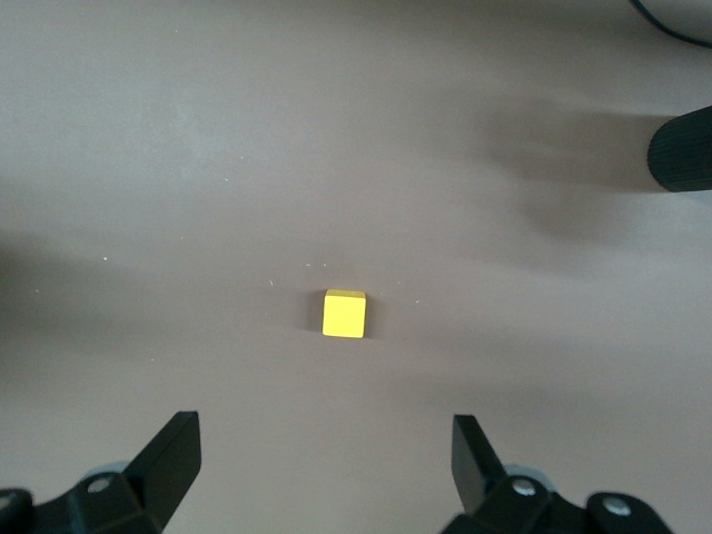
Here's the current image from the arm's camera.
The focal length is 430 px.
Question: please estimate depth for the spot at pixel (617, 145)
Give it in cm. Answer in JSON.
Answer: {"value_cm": 54.3}

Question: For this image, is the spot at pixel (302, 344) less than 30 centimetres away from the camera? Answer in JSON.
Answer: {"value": false}

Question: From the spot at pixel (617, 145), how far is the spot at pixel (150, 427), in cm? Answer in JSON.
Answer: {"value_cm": 72.7}

